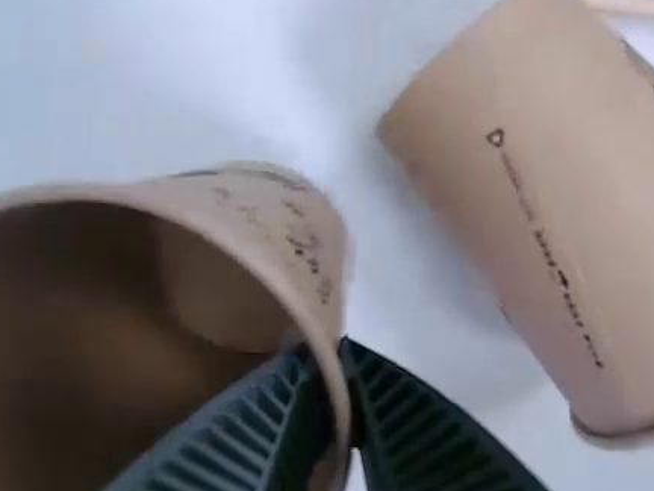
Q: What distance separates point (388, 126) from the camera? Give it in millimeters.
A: 144 mm
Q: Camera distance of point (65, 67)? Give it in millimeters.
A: 222 mm
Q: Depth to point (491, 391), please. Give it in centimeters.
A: 20.9 cm
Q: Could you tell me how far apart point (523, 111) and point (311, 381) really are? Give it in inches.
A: 2.4 in
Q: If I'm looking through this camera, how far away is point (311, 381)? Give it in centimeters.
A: 11.6 cm
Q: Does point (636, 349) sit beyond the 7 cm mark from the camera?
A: Yes
